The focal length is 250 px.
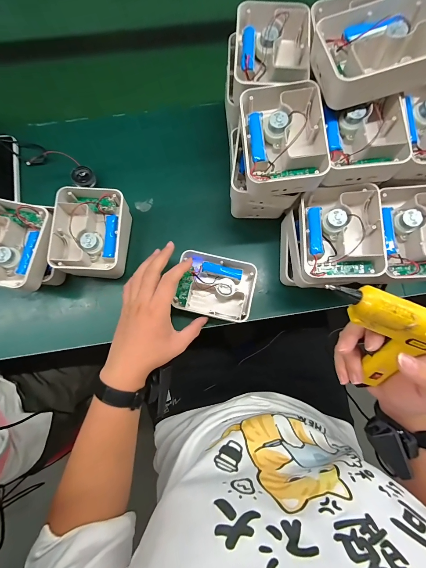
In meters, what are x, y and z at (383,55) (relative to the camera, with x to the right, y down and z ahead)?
(0.201, -0.270, 0.298)

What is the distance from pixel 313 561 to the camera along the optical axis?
19.7 cm

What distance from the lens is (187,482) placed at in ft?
0.958

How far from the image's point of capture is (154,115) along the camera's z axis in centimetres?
54.9

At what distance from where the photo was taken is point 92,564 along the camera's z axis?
24.7cm

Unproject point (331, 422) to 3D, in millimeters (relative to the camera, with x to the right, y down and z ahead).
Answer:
(227, 265, 483)

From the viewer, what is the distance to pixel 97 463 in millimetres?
340

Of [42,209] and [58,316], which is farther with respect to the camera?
[58,316]

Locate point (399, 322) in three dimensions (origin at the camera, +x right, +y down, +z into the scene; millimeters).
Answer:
(174, 36, 235)

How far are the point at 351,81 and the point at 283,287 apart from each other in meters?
0.286

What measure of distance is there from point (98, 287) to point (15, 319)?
14.5cm

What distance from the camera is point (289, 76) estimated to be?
0.336 metres

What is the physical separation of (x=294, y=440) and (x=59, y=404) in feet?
1.628

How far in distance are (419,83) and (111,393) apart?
542 mm

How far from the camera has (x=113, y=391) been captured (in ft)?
1.076

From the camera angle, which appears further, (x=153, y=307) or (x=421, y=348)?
(x=153, y=307)

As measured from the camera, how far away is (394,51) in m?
0.296

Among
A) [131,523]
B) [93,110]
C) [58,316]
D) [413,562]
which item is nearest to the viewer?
[413,562]

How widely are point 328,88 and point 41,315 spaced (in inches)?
21.03

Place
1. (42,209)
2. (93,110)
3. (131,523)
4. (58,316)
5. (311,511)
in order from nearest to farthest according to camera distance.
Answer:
1. (311,511)
2. (131,523)
3. (42,209)
4. (58,316)
5. (93,110)

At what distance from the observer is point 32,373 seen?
552 mm

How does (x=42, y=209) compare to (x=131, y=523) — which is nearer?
(x=131, y=523)

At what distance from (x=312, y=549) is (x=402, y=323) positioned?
20.7 centimetres
